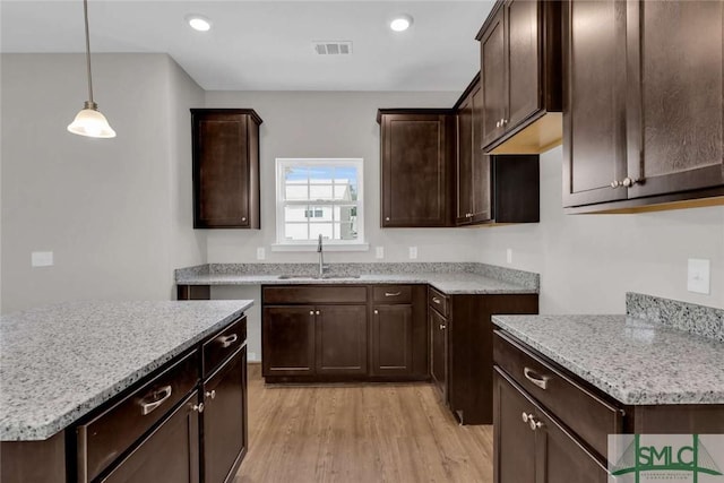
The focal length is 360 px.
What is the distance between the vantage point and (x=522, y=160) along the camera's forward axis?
8.17ft

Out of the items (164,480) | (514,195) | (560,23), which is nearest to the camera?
(164,480)

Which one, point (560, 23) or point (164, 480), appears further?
point (560, 23)

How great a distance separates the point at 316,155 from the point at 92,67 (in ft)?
6.43

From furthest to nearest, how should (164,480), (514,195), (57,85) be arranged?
(57,85), (514,195), (164,480)

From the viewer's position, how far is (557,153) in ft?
7.40

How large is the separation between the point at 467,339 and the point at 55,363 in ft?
7.17

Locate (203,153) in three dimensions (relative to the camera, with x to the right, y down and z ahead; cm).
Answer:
(-147, -81, 331)

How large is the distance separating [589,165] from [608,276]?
2.53 ft

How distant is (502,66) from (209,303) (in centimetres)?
193

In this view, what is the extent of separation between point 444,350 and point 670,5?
220 centimetres

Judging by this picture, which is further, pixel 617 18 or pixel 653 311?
pixel 653 311

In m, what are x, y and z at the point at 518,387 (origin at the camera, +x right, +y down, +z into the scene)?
(0.58, 0.54, 1.34)

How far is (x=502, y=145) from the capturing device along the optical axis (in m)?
1.95

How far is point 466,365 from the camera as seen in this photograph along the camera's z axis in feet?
8.16

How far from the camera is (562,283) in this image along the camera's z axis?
219cm

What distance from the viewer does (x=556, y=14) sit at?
1.47m

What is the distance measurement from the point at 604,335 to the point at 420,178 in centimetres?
230

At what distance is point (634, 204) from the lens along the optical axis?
112 cm

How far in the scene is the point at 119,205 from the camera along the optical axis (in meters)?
2.93

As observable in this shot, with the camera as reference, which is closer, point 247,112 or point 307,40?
point 307,40

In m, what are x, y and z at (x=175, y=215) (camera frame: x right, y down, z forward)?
(-1.56, -0.22, 3.02)

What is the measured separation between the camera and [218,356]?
1558 millimetres
